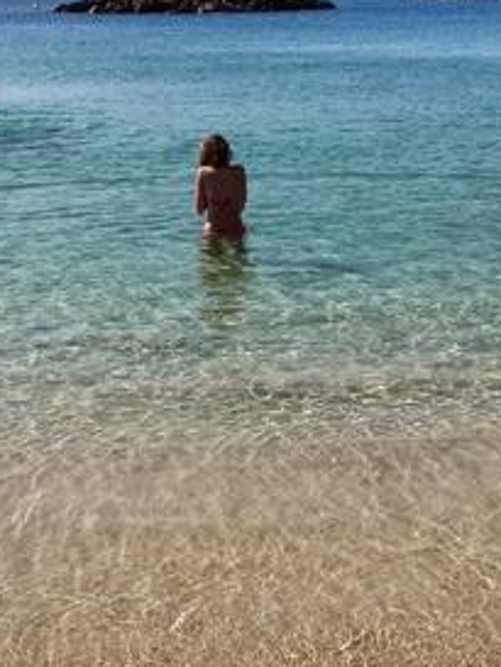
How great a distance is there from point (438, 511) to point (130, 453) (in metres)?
2.30

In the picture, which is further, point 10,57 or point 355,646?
point 10,57

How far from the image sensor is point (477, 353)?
33.1ft

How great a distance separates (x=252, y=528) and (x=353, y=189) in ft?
42.7

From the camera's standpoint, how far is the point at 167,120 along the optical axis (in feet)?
100

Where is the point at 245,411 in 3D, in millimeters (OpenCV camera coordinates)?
(-39, 627, 8653)

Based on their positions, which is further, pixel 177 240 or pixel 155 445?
pixel 177 240

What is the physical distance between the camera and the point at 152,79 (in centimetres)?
4639

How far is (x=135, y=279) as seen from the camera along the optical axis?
12.8 meters

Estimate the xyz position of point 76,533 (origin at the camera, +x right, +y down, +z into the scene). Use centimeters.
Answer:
(-107, 124, 666)

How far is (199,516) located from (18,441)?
1.90 m

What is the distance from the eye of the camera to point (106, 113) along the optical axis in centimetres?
3260

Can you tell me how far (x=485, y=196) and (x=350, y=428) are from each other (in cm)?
1068

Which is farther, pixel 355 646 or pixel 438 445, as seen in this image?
pixel 438 445

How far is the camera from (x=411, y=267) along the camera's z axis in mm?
13202

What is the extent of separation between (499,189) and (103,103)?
785 inches

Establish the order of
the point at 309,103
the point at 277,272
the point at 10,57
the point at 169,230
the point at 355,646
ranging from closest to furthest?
the point at 355,646 < the point at 277,272 < the point at 169,230 < the point at 309,103 < the point at 10,57

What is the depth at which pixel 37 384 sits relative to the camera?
367 inches

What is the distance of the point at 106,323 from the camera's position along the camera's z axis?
436 inches

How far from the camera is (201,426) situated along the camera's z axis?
835cm

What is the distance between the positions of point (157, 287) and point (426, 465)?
5556mm

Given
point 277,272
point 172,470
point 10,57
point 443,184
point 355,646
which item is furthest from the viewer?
point 10,57

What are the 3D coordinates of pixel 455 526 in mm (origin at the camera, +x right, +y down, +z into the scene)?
(1286, 1208, 6736)
